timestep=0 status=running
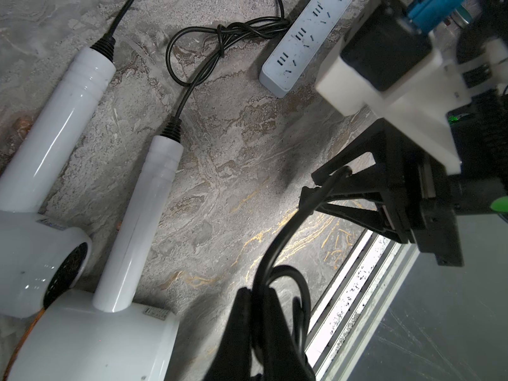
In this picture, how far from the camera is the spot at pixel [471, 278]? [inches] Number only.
13.0
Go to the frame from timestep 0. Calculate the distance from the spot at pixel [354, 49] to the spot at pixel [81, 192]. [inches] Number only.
11.2
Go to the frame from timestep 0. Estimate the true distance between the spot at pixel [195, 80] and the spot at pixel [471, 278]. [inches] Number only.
19.1
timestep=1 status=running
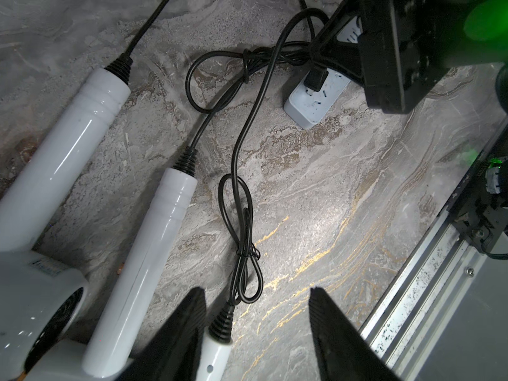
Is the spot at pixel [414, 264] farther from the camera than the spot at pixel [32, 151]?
Yes
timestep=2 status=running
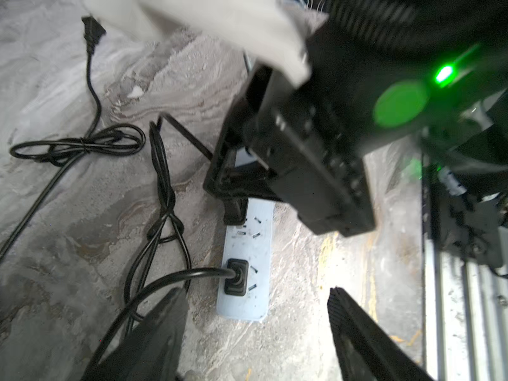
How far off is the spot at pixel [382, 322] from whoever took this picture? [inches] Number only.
8.3
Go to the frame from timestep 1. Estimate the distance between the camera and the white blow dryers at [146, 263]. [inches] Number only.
7.6
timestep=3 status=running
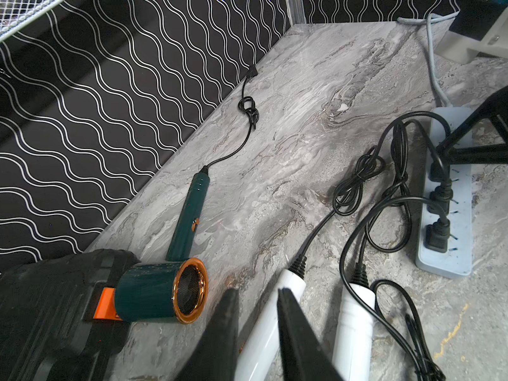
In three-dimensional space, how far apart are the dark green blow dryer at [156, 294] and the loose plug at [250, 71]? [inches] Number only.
20.7
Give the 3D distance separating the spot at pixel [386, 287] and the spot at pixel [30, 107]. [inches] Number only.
23.1
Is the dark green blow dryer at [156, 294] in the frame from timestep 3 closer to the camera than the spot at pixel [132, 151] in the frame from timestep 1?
No
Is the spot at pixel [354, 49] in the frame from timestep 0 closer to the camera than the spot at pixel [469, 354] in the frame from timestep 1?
Yes
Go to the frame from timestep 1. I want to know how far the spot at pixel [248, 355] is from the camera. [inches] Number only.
9.4
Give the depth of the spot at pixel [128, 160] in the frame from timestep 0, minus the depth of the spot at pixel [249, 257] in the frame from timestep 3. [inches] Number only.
-3.2
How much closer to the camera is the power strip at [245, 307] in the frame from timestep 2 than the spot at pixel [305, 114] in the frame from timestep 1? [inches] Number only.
1.8
